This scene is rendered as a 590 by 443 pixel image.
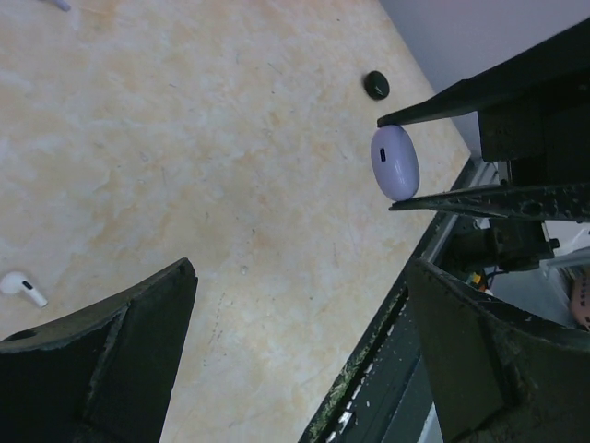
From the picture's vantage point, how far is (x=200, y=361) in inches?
12.61

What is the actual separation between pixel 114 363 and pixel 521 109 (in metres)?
0.245

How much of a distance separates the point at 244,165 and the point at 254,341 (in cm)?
18.9

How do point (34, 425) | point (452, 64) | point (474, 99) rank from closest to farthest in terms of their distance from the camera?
1. point (34, 425)
2. point (474, 99)
3. point (452, 64)

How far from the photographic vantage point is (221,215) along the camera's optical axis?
0.371 meters

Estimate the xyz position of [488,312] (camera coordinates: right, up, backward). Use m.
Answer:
(0.047, -0.023, -0.089)

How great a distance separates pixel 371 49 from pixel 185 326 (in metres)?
0.629

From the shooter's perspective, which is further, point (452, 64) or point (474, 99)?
point (452, 64)

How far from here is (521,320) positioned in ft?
0.275

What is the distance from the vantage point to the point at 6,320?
24.9 centimetres

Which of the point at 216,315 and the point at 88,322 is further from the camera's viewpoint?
the point at 216,315

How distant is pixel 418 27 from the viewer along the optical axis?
0.722m

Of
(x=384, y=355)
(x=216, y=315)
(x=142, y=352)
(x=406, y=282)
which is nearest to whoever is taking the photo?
(x=142, y=352)

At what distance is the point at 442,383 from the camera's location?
0.112m

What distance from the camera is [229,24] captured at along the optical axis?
44.7 cm

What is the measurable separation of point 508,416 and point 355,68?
590 mm

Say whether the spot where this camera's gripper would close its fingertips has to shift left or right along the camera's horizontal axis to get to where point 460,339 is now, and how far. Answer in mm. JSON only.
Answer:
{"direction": "right", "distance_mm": 44}

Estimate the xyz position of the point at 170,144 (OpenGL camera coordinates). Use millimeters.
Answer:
(-129, 77, -357)

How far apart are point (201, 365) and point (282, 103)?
0.323m

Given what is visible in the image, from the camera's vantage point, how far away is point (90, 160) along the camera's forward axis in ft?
1.014

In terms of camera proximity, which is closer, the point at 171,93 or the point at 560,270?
the point at 171,93

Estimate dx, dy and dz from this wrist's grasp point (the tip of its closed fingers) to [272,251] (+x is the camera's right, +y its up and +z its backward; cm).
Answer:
(-3.1, -1.3, -24.8)

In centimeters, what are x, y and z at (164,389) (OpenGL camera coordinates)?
(-4.4, -5.5, -11.7)

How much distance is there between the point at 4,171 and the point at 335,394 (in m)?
0.374

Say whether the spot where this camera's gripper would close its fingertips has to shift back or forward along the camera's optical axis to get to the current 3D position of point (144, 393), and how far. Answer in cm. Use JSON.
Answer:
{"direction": "back", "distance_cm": 4.8}

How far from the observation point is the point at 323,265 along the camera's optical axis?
43.6 centimetres

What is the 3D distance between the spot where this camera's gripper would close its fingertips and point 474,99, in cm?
14.1
